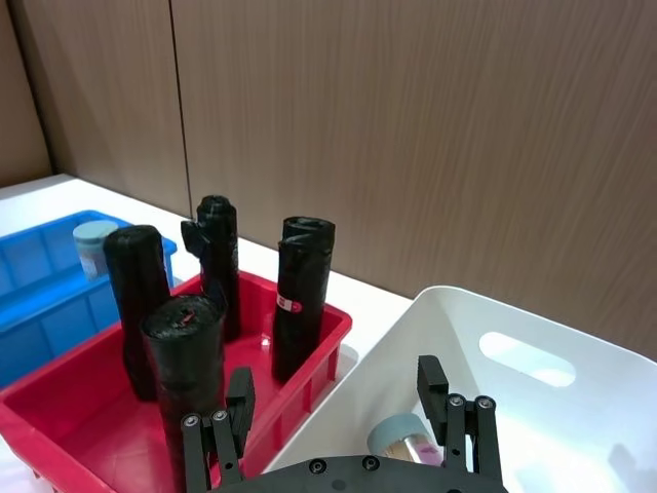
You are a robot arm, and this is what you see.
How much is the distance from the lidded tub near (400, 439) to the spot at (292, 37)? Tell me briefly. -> The Euclidean distance from the lidded tub near (400, 439) to the spot at (292, 37) measures 45.5 cm.
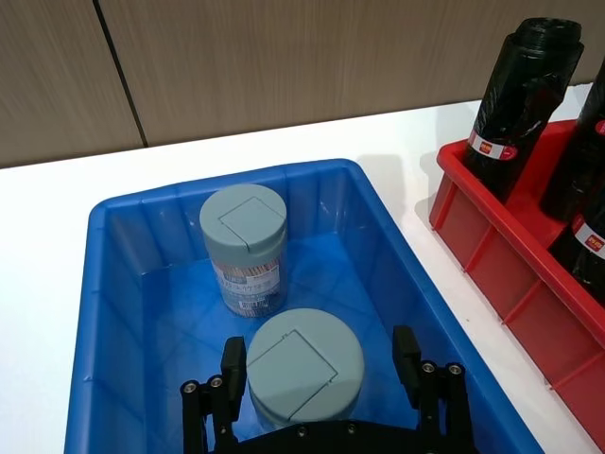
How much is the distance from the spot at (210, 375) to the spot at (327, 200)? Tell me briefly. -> The Euclidean distance from the spot at (210, 375) to the spot at (327, 200) measures 14.1 cm.
